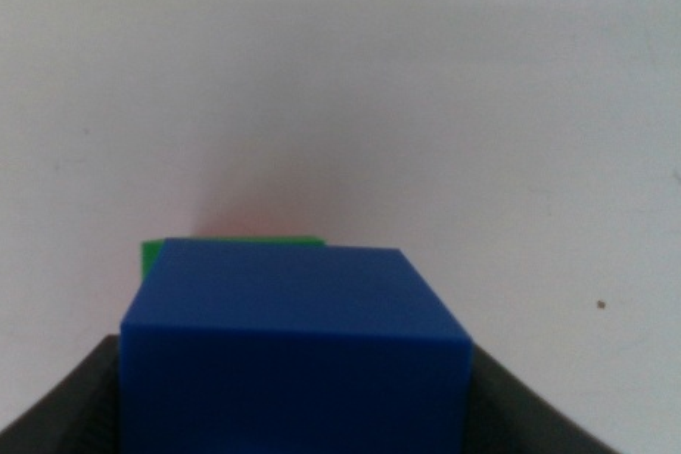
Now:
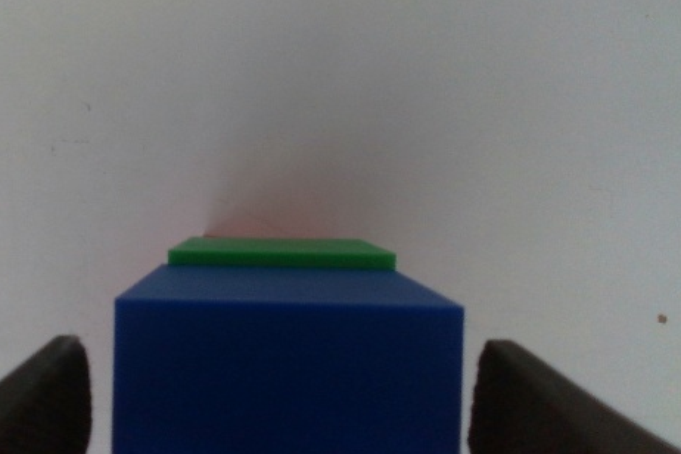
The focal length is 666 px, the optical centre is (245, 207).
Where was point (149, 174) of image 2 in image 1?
[140, 187]
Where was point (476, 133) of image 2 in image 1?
[426, 143]
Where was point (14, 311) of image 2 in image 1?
[26, 309]
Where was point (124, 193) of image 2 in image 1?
[119, 205]
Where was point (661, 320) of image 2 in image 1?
[600, 306]
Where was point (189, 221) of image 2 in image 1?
[176, 227]
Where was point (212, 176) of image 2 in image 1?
[195, 187]
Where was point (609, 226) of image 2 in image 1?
[548, 222]
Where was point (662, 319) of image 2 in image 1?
[601, 304]
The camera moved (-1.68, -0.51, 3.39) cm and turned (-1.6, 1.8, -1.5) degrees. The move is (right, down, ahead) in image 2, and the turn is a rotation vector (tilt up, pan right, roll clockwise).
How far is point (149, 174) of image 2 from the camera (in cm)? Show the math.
Same point in image 1: (140, 187)
Lens distortion: small
Without the rotation = (140, 187) rotated by (1.6, -1.8, 1.5) degrees = (119, 165)
Shift in x = 119 − 149 = -30 px
Pixels from centre = 119 − 245 = -126 px
Depth = (focal length × move right − pixels from centre × move ahead) ÷ shift = (666 × (-1.68) − (-126) × 3.39) ÷ (-30) = (-1118.88 − (-427.14)) ÷ (-30) = -691.74 ÷ (-30) = 23.1 cm
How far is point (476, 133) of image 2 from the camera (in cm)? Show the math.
Same point in image 1: (426, 143)
Lens distortion: small
Without the rotation = (426, 143) rotated by (1.6, -1.8, 1.5) degrees = (406, 129)
Shift in x = 406 − 476 = -70 px
Pixels from centre = 406 − 245 = 161 px
Depth = (focal length × move right − pixels from centre × move ahead) ÷ shift = (666 × (-1.68) − 161 × 3.39) ÷ (-70) = (-1118.88 − 545.79) ÷ (-70) = -1664.67 ÷ (-70) = 23.8 cm
